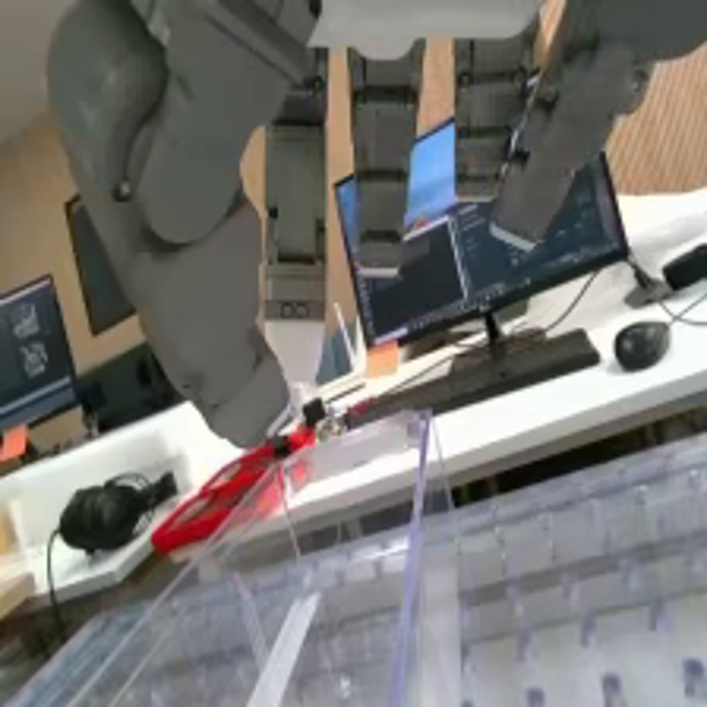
the point at (213, 670) distance from the point at (629, 670) (millimeters)	183
depth of the point at (677, 487) (millimeters)	222
nearest pick (the point at (213, 670), the point at (178, 415))	point at (213, 670)
